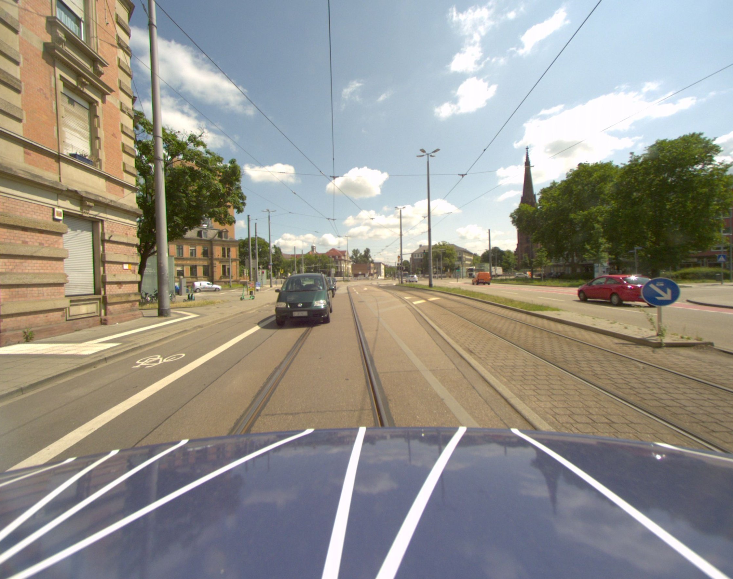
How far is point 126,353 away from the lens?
22.1 feet

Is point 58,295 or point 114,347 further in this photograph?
point 58,295

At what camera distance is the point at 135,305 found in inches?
425

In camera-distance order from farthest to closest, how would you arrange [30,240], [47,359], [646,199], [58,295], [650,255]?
[650,255]
[646,199]
[58,295]
[30,240]
[47,359]

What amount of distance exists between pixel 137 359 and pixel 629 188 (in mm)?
57994

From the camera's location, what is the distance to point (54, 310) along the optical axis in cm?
768

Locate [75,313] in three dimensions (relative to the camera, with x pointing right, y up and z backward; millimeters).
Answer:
(-8416, -684, -8501)

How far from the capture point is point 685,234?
124 feet

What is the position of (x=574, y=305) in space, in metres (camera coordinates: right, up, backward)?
(9.75, -0.74, -14.03)

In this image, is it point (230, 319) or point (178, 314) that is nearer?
point (230, 319)

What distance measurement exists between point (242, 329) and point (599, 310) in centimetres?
1378

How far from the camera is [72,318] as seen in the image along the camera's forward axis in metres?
8.39

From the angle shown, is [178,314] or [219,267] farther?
[219,267]

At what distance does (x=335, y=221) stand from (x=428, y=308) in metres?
9.85

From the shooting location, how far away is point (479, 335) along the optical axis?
7565 millimetres

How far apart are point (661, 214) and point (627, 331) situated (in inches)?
1815

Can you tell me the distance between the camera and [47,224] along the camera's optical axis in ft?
24.8

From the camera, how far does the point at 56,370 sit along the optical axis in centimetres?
550

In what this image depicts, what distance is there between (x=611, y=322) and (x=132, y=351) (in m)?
12.2

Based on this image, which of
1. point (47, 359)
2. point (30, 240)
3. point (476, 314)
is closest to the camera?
point (47, 359)

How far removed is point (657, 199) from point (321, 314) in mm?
49586

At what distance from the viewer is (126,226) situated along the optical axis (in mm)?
10338

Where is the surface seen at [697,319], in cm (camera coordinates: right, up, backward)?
(1070, -96, -974)
